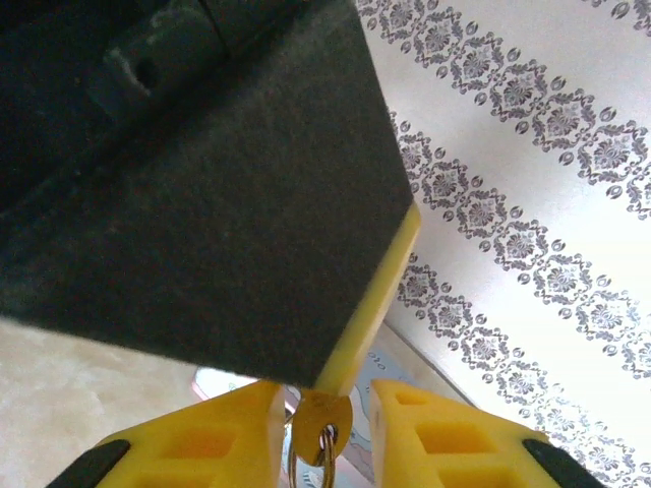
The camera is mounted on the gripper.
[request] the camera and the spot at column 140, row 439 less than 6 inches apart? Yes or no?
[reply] Yes.
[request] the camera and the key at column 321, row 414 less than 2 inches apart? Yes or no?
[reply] No.
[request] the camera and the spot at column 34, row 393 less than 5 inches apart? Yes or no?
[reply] No.
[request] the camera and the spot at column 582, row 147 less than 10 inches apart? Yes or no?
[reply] No.
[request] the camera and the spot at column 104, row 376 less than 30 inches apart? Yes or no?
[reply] Yes.
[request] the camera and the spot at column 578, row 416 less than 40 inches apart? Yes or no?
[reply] Yes.
